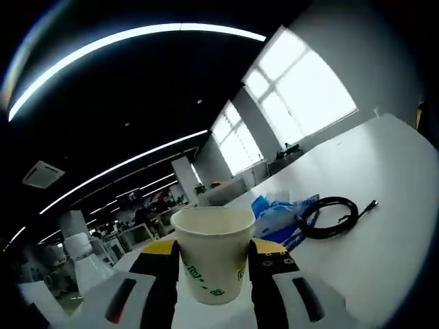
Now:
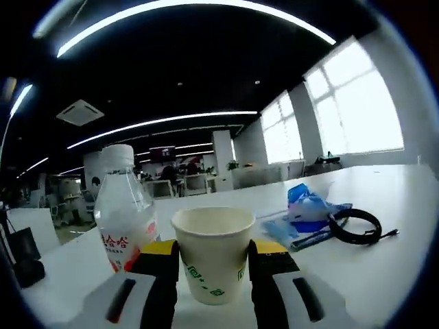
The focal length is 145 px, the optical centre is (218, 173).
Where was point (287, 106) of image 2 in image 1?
[234, 115]
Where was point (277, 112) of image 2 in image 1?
[226, 123]
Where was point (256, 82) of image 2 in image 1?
[199, 102]
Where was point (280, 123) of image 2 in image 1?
[231, 134]
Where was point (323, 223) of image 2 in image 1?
[292, 227]
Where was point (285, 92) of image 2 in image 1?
[229, 102]
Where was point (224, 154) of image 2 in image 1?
[188, 180]
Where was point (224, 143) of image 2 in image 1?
[185, 170]
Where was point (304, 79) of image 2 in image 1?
[243, 84]
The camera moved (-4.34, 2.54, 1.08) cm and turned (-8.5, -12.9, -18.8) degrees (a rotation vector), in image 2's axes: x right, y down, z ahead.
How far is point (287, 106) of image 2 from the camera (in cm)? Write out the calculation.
Match in image 1: (234, 115)
Lens distortion: too large to triangulate
Depth: about 334.2 cm
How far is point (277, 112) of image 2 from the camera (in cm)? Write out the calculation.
Match in image 1: (226, 123)
Lens distortion: too large to triangulate
Depth: about 384.1 cm
